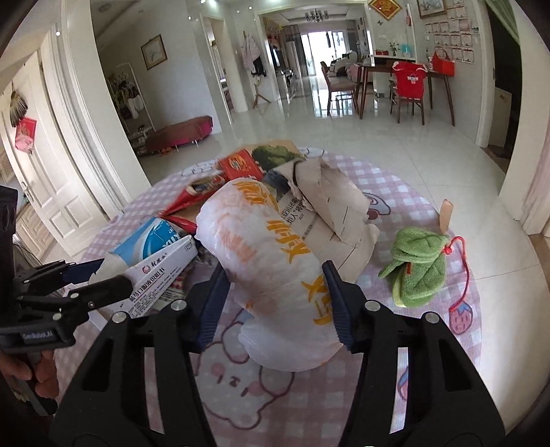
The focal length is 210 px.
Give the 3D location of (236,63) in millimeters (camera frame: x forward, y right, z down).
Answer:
(3165, -744, -2741)

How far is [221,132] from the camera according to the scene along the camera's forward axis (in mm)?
2974

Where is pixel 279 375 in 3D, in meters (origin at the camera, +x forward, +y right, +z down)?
(0.119, 0.002, 0.117)

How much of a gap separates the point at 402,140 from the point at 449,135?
77.3cm

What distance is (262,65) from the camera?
11.205 ft

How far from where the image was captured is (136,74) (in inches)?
91.68

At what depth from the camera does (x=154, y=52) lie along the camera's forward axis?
82.65 inches

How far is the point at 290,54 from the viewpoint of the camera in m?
4.126

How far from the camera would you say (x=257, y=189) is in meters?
0.129

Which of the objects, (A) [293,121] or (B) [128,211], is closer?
(B) [128,211]

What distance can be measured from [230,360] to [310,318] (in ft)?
0.291

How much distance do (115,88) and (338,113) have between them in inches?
148.86

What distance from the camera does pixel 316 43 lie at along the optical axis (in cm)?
390.2

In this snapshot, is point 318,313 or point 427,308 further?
point 427,308

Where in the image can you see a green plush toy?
(418, 265)

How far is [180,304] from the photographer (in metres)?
0.075

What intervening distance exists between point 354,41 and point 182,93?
3.848 meters

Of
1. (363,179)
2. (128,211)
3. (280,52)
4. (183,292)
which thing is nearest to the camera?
(183,292)
